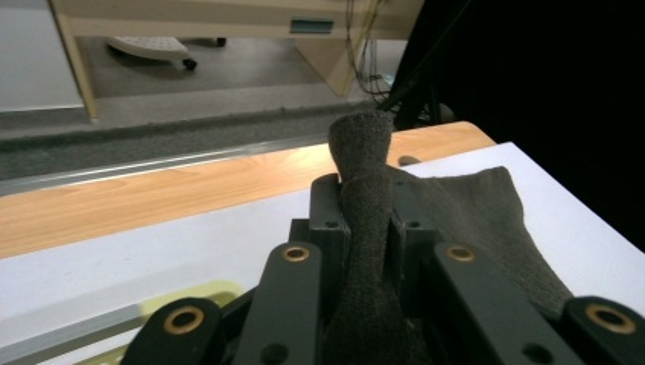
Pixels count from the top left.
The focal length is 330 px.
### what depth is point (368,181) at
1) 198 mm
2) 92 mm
2

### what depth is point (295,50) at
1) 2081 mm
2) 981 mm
1

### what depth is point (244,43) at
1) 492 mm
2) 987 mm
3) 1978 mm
3

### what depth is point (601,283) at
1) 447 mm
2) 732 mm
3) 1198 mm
1

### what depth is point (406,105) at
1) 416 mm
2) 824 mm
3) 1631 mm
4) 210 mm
3

